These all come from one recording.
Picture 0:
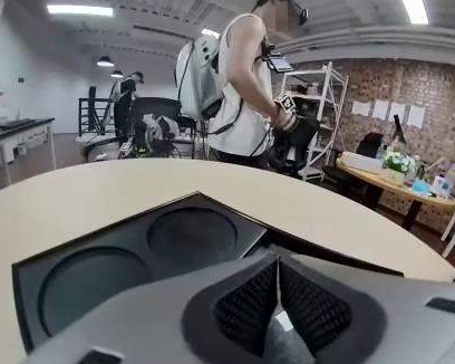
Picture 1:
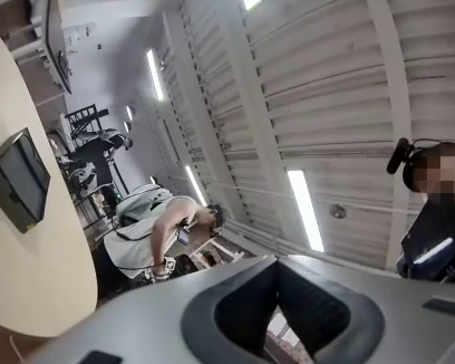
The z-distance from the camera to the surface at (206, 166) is 4.60 m.
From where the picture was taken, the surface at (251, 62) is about 1.92 m away.
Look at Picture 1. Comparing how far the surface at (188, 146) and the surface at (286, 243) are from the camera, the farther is the surface at (188, 146).
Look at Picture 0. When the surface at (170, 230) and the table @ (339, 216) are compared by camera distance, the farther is the table @ (339, 216).
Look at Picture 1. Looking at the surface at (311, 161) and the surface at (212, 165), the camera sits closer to the surface at (311, 161).
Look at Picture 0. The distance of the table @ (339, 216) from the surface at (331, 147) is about 2.80 m.
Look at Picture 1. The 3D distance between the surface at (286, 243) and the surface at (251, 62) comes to 2.92 m.
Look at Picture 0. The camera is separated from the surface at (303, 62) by 2.85 m.
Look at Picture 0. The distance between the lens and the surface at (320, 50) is 2.41 m.
